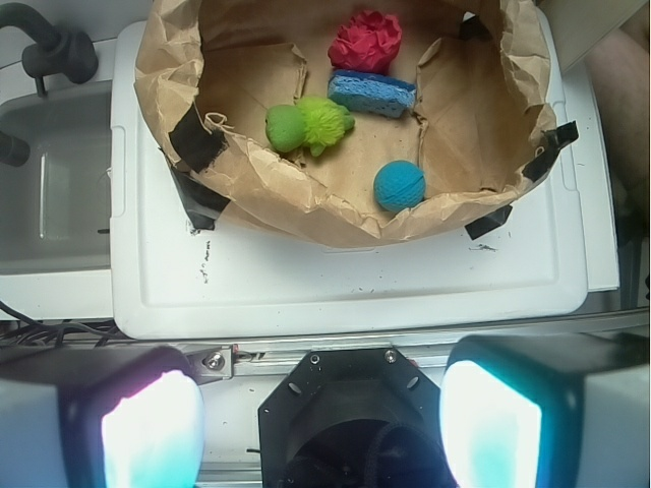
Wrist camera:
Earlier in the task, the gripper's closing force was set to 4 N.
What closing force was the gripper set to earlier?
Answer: 4 N
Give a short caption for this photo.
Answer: Gripper above a paper bag of small objects
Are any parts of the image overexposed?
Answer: Yes, the glowing areas on the gripper's fingers at the bottom are washed out to white.
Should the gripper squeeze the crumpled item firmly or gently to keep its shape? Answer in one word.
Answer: Gently
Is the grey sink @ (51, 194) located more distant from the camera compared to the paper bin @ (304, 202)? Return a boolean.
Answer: true
